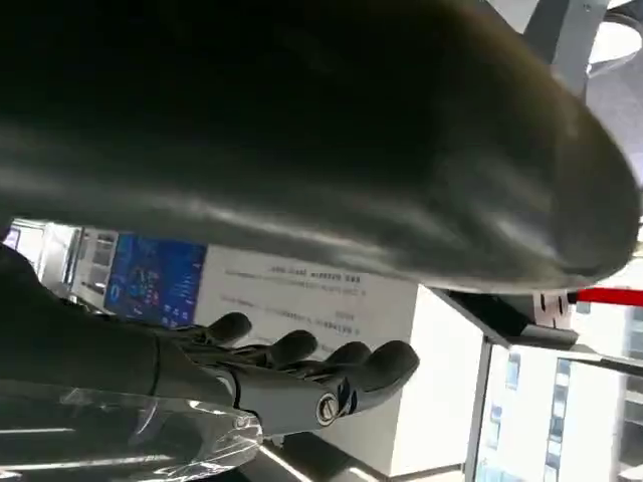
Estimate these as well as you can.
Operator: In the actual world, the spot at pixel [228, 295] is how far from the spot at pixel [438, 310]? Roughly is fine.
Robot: About 8 feet, straight-line.
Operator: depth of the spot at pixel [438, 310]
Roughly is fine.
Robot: It's roughly 11 feet from the lens.
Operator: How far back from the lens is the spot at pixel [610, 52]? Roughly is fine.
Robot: Depth: 5 feet.
